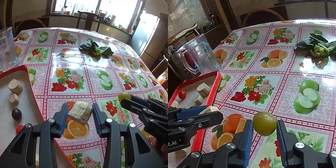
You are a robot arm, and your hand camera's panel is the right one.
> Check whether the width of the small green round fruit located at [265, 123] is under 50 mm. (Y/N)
Y
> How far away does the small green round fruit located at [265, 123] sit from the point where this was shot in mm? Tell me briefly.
Close to 115 mm.
